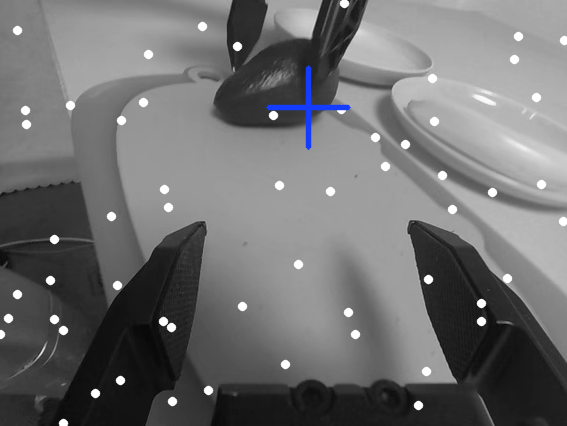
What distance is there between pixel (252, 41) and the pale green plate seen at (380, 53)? 9.4 in
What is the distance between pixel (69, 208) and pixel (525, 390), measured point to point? 52.3 in
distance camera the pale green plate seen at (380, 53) 17.3 in
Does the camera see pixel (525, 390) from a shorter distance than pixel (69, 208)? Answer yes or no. Yes
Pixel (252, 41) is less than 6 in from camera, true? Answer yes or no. No
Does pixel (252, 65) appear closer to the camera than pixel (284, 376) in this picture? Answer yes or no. No
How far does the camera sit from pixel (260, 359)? 5.3 in
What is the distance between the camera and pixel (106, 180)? 7.3 in
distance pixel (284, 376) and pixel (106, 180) 5.3 in
